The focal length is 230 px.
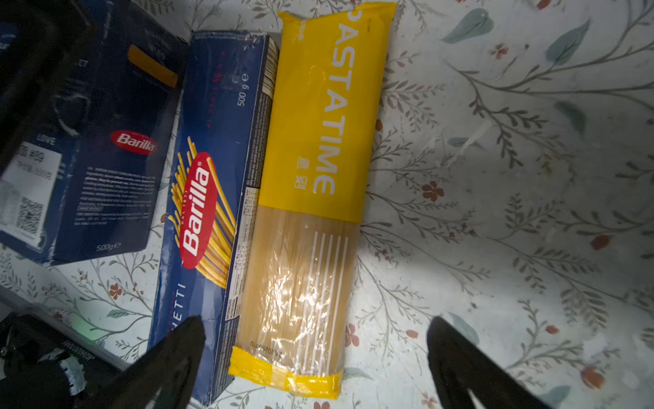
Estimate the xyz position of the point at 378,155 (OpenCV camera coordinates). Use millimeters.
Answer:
(50, -33, 181)

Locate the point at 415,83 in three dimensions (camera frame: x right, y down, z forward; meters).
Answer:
(0.077, -0.083, 0.175)

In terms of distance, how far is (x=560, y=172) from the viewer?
0.151 meters

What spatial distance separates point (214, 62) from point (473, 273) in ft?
0.794

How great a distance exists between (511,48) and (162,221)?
322mm

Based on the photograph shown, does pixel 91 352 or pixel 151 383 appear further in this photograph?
pixel 91 352

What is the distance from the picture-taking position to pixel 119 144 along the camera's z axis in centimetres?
18.3

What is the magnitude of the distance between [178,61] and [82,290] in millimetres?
257

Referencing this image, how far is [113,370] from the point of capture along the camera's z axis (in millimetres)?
235

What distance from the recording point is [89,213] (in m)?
0.177

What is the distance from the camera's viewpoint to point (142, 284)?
23.4cm

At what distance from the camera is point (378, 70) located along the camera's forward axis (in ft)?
0.537

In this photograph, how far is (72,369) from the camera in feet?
0.765

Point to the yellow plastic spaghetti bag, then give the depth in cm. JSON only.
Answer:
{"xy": [311, 141], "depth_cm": 16.6}

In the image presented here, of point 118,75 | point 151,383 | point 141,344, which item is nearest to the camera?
point 151,383

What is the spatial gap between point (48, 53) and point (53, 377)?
0.989 feet

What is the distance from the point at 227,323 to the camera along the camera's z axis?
179mm

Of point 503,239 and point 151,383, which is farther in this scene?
point 503,239
